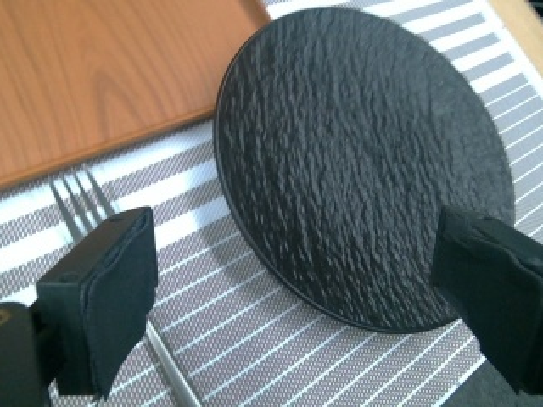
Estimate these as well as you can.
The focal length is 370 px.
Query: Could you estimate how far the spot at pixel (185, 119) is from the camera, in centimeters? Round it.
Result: 21
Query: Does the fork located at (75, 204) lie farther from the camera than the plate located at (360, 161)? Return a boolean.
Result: false
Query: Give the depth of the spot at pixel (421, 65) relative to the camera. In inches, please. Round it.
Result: 10
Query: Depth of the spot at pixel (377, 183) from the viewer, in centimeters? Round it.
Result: 23
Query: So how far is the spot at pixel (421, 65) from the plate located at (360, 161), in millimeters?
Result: 95
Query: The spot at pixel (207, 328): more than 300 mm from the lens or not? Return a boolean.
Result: false
